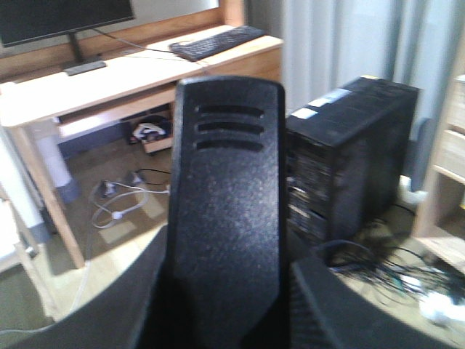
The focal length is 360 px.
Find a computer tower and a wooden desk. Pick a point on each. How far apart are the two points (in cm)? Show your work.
Computer tower: pixel (356, 161), depth: about 123.6 cm
Wooden desk: pixel (110, 87), depth: about 128.8 cm
Difference across the image: about 90.1 cm
Depth difference = 128.8 - 123.6 = 5.2 cm
Total distance = sqrt(difference across the image^2 + depth difference^2) = sqrt(90.1^2 + 5.2^2) = 90.2 cm
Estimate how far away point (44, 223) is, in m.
1.65
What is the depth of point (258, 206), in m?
0.10
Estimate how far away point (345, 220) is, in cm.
136.1
